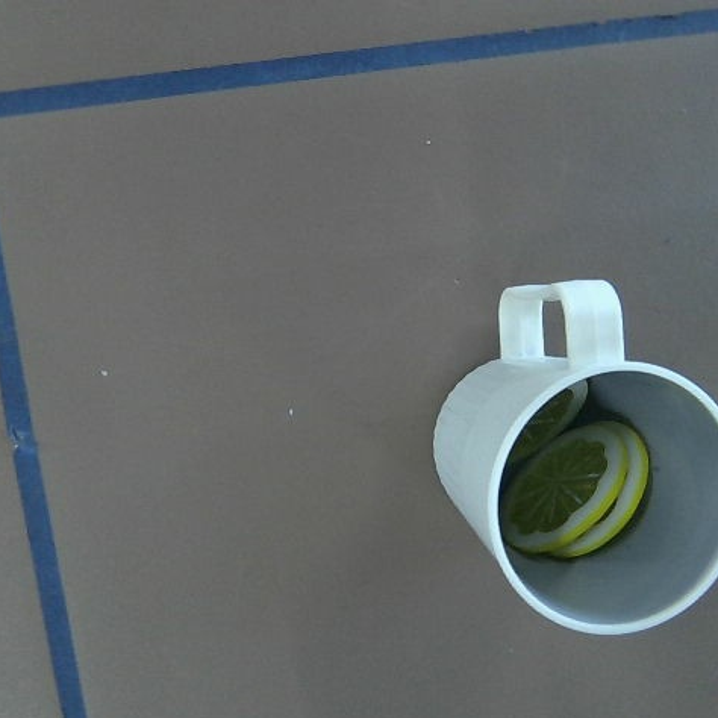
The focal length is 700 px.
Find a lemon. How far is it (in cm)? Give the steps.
Location: (571, 483)
Edge pixels: (534, 457), (593, 523)
Span in pixels = √((593 - 534)² + (523 - 457)²) = 89 px
Real span ≈ 3.4 cm
Depth = focal length × real span / span in pixels = 700 × 3.4 / 89 = 26.7 cm
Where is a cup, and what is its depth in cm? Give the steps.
Location: (646, 576)
Edge pixels: (495, 360), (702, 594)
Span in pixels = √((702 - 495)² + (594 - 360)²) = 312 px
Real span ≈ 11.0 cm
Depth = focal length × real span / span in pixels = 700 × 11.0 / 312 = 24.7 cm
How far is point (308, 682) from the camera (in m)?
0.309
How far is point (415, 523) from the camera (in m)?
0.310
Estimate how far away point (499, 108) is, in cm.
30.2
